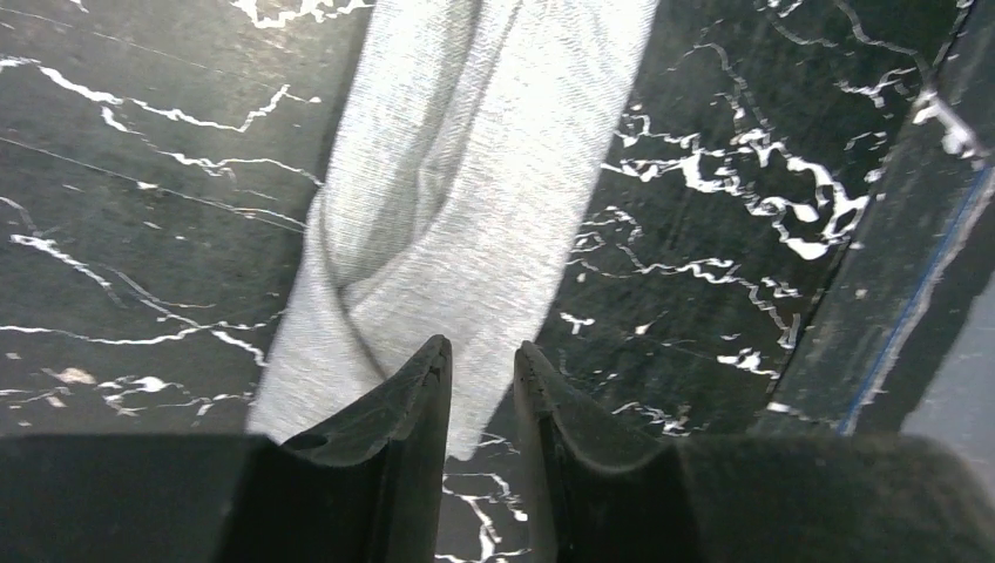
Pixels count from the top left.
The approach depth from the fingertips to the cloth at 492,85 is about 8.2 cm.
